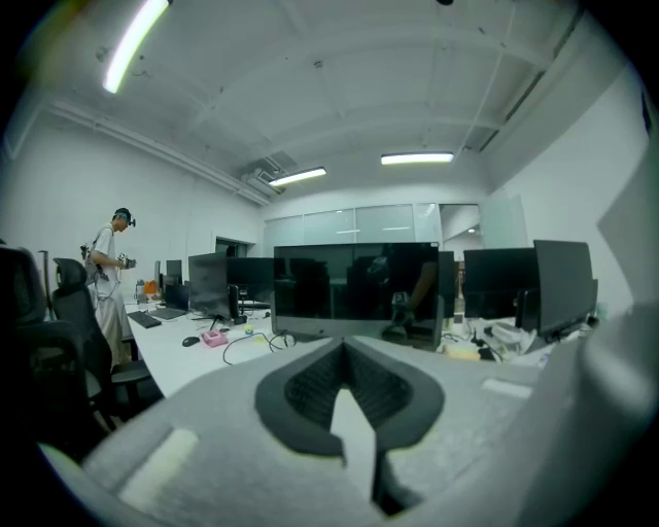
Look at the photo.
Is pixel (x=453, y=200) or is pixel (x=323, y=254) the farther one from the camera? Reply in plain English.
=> pixel (x=453, y=200)
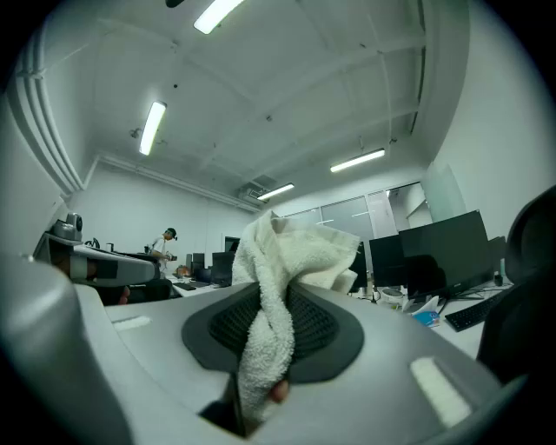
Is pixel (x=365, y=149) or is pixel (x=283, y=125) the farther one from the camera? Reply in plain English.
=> pixel (x=365, y=149)
